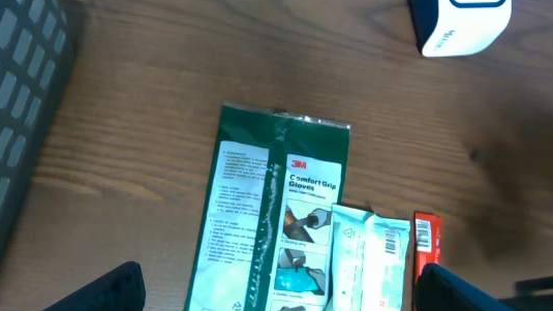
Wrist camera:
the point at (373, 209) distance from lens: 35.5 centimeters
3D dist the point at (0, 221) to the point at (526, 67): 59.4 centimeters
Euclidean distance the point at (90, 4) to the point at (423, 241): 44.2 centimeters
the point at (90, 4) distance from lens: 37.4 centimeters
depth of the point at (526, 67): 42.6 centimeters
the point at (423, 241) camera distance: 34.4 centimeters
